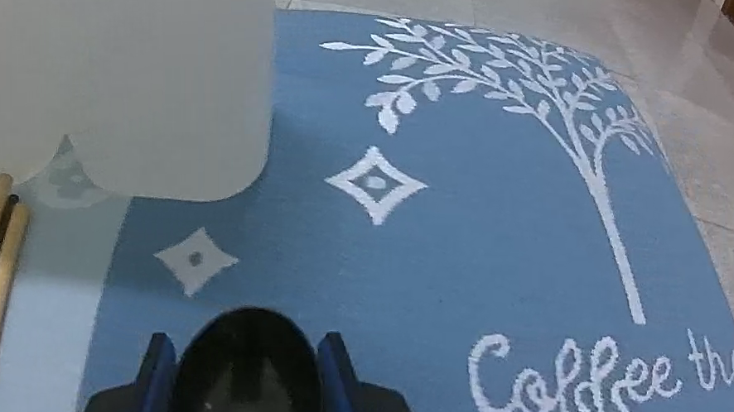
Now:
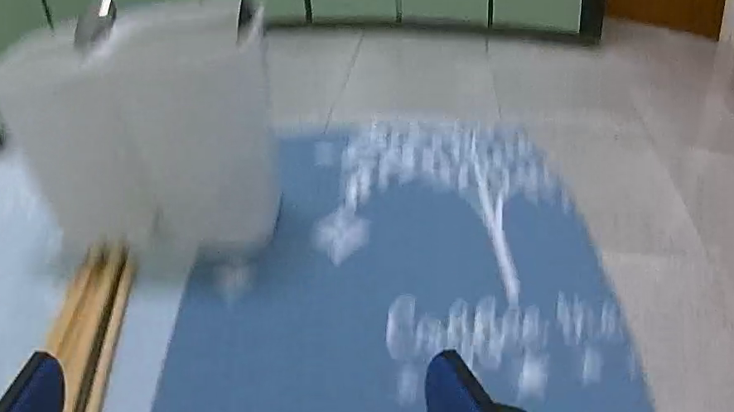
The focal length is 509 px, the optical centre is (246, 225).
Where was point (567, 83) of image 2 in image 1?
[548, 5]
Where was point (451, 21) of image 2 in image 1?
out of view
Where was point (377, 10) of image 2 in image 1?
out of view
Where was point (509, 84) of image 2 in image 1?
out of view
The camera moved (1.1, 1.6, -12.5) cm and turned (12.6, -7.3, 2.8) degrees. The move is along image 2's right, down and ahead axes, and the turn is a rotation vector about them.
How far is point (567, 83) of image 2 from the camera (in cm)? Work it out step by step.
Same point in image 1: (548, 5)
Lens distortion: too large to triangulate
Estimated depth ≈ 137.8 cm
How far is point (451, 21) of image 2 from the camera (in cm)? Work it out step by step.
Same point in image 1: out of view, so can't triangulate
Estimated depth ≈ 173.3 cm
